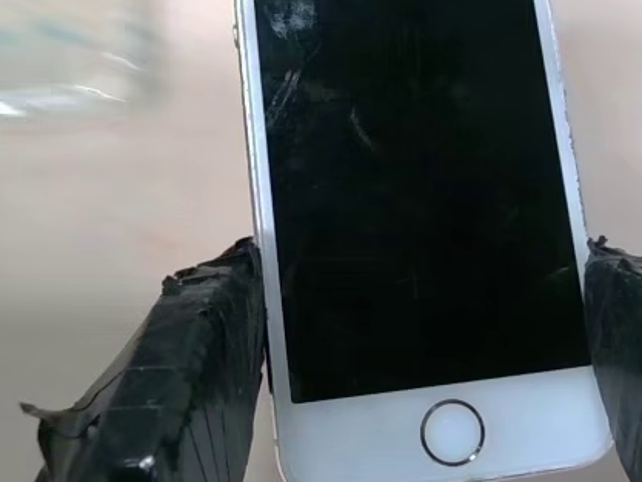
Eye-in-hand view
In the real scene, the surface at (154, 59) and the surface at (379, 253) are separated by 77 millimetres, point to point.
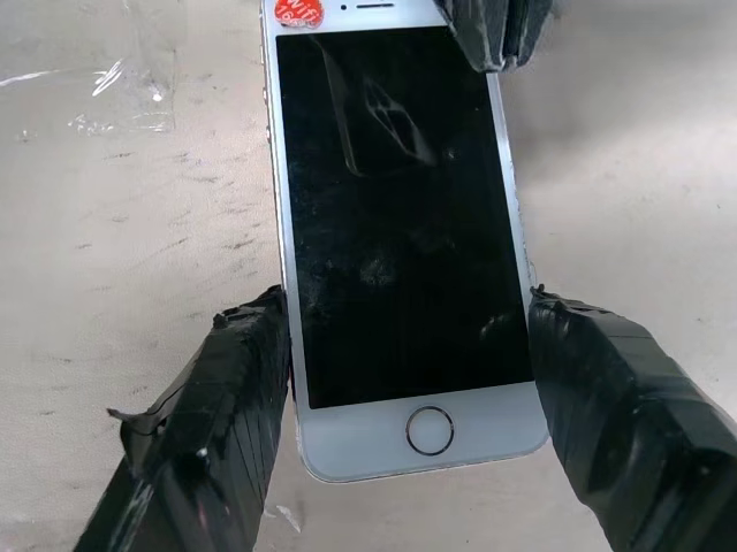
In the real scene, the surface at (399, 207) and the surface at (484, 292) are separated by 27 millimetres, point to point.
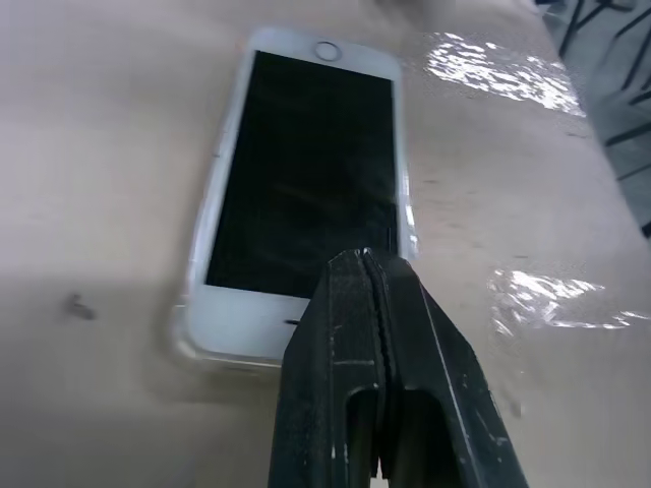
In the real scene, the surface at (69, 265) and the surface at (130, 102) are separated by 58 millimetres, point to point.
